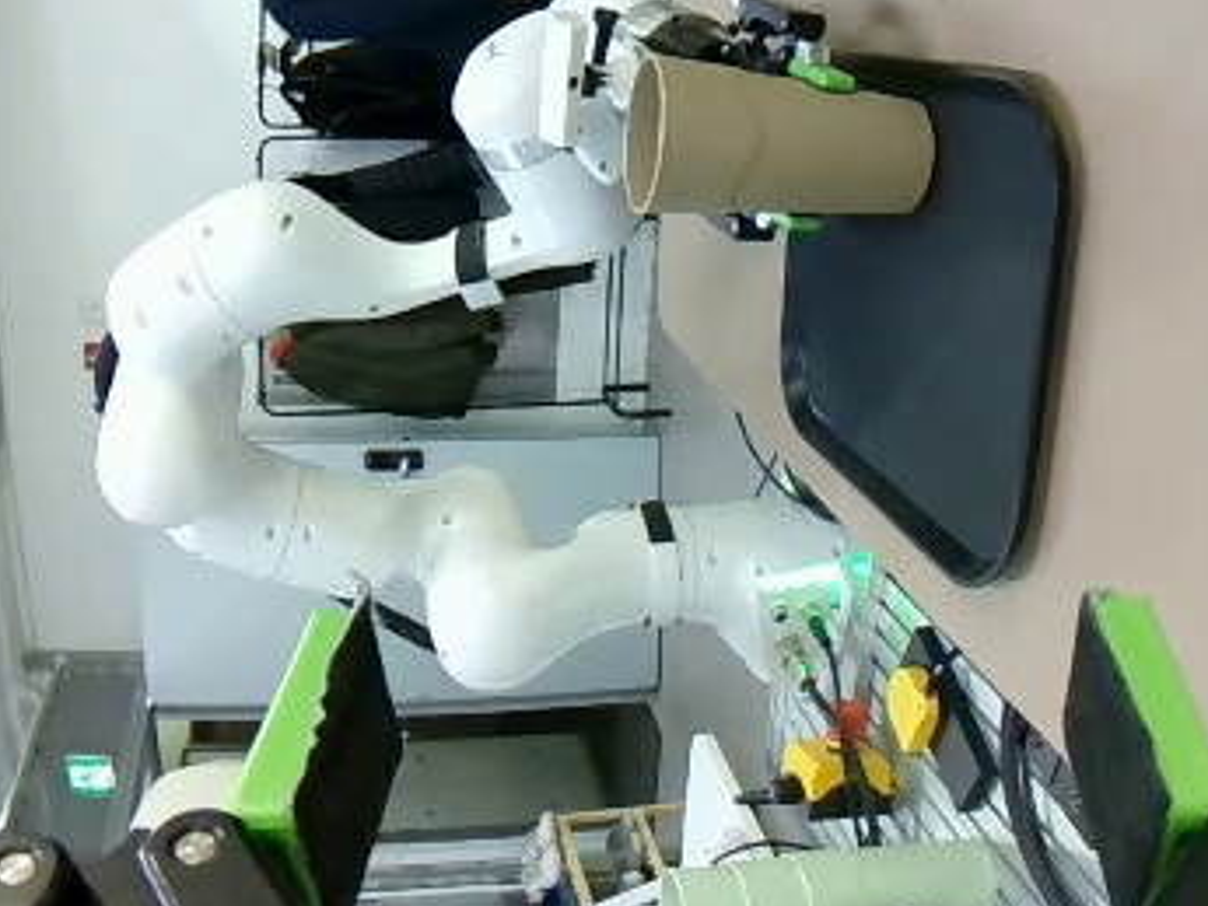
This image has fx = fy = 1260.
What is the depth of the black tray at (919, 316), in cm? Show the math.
Actual size: about 26.5 cm
Edges: (893, 523), (957, 69)
Size in pixels = sqrt((957 - 893)^2 + (523 - 69)^2) = 458 px
Distance from the camera = focal length * actual size / size in pixels = 1260 * 26.5 / 458 = 72.9 cm
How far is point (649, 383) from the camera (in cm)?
485.8
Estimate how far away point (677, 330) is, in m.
1.22
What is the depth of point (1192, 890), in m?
0.09
